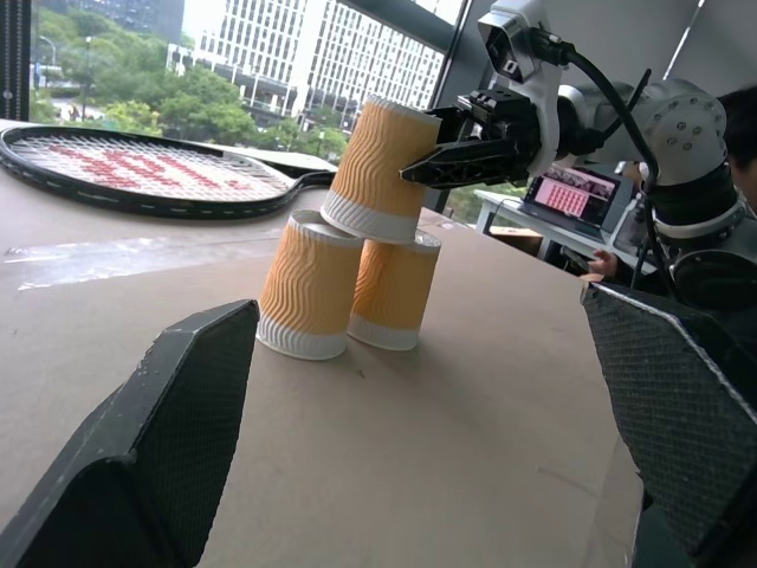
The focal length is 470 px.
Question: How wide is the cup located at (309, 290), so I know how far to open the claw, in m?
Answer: 0.058 m

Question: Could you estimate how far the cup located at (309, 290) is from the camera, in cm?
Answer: 30.3 cm

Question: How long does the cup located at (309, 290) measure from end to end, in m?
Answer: 0.102 m

